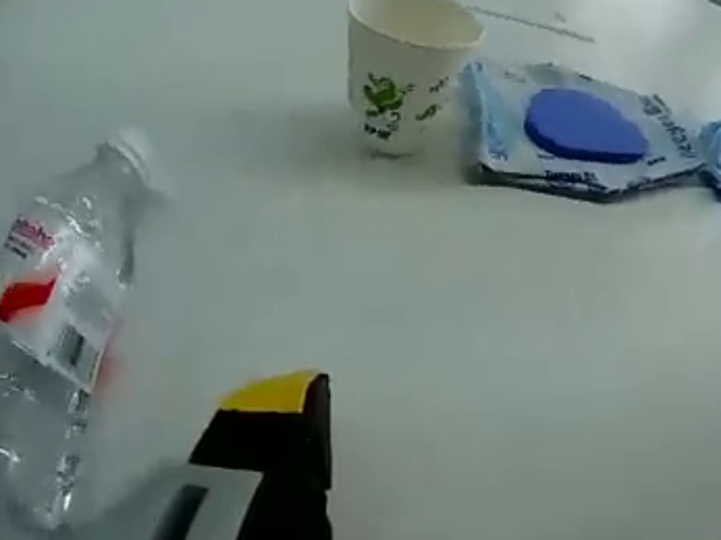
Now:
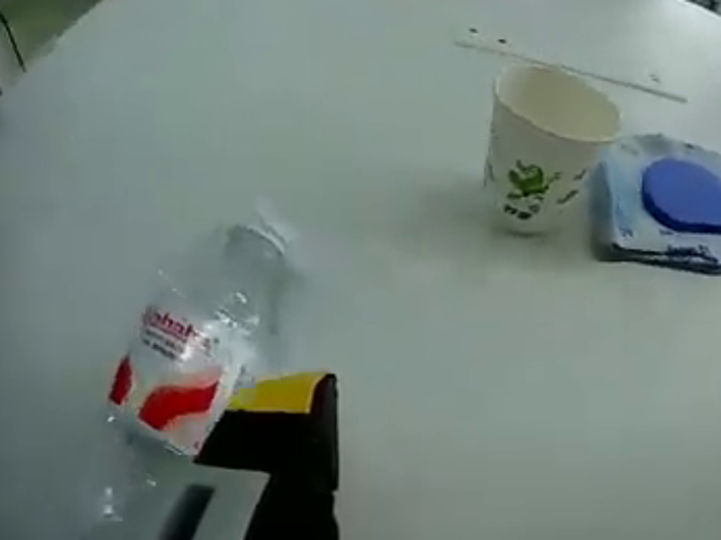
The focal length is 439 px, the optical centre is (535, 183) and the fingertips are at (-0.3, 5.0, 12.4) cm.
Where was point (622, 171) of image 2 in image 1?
[503, 97]
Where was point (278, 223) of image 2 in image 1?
[137, 143]
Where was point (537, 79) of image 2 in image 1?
out of view
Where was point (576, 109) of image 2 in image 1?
[435, 20]
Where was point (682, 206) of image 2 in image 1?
[569, 133]
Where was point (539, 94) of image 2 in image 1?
[396, 10]
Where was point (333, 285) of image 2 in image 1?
[191, 206]
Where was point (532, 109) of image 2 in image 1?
[386, 22]
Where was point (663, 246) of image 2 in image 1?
[541, 170]
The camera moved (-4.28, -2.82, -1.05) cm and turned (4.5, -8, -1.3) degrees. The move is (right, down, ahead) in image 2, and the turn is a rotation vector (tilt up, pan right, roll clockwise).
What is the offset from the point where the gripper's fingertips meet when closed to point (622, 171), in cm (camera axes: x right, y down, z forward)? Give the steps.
Match in image 1: (503, 97)
Lens distortion: small
With the camera's turn undone = (503, 97) rotated by (-4.5, 8, 1.3) degrees = (566, 132)
Shift in x = 566 − 622 = -56 px
Pixels from centre = 566 − 535 = 31 px
Depth = (focal length × move right − pixels from centre × move ahead) / shift = (439 × (-4.28) − 31 × (-1.05)) / (-56) = (-1878.92 − (-32.55)) / (-56) = -1846.37 / (-56) = 33.0 cm
Right of the camera = (x − centre x) × depth / focal length = (622 − 535) × 33.0 / 439 = 6.5 cm
Down from the camera = (y − centre y) × depth / focal length = (171 − 183) × 33.0 / 439 = -0.9 cm
Offset = (right, down, depth) − fingertips = (6.5, -0.9, 33.0) − (-0.3, 5.0, 12.4) = (6.8, -5.9, 20.6) cm
Would closing now pinch that exact spot? no
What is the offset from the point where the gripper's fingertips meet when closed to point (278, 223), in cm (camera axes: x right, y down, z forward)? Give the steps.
Match in image 1: (137, 143)
Lens distortion: too large to triangulate
Depth ≈ 21.1 cm
Right of the camera ≈ -14.2 cm
Down from the camera ≈ 2.2 cm
Offset = (right, down, depth) − fingertips = (-14.2, 2.2, 21.1) − (-0.3, 5.0, 12.4) = (-13.9, -2.8, 8.7) cm
Would closing now pinch that exact spot? no
